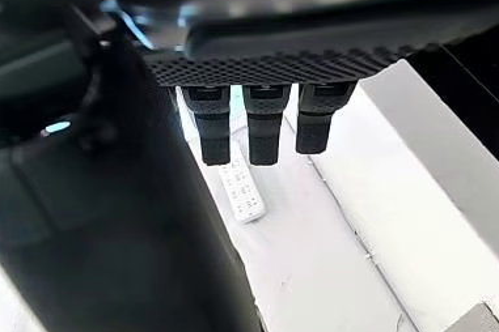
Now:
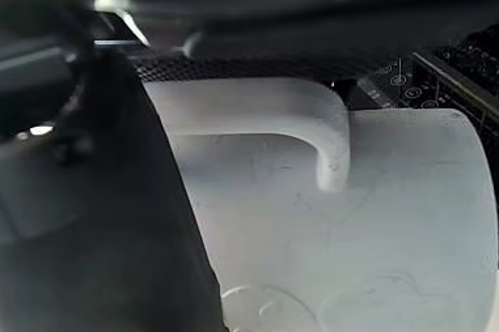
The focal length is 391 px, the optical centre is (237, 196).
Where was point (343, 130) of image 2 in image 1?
moved
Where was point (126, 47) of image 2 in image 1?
on the gripper
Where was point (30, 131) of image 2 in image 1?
on the gripper
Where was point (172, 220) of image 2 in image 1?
on the gripper
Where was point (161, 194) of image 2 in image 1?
on the gripper
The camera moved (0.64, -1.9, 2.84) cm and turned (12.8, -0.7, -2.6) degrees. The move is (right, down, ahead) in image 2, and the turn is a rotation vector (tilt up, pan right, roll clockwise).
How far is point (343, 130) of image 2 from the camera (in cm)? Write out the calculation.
In image 1: it moved, so can't triangulate
Depth ~ 8.1 cm
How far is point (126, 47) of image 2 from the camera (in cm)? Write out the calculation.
In image 1: it moves with the camera, so can't triangulate
Depth ~ 6.0 cm
